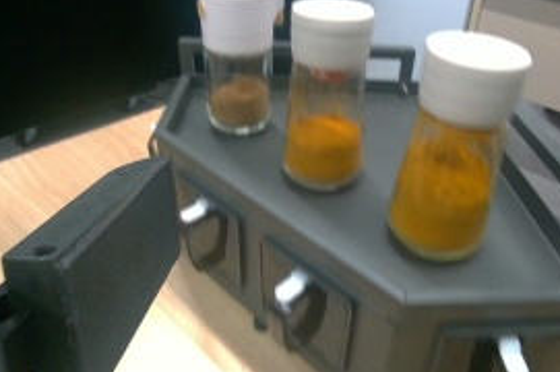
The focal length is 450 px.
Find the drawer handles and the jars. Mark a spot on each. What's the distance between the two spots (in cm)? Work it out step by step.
Drawer handles: pixel (294, 290), depth ≈ 28.5 cm
Jars: pixel (457, 145), depth ≈ 24.2 cm
Difference across the image ≈ 12.9 cm
Depth difference = 28.5 - 24.2 = 4.3 cm
Total distance = √(difference across the image² + depth difference²) = √(12.9² + 4.3²) = 13.6 cm
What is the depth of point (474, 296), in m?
0.246
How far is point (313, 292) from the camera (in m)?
0.297
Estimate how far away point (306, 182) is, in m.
0.337
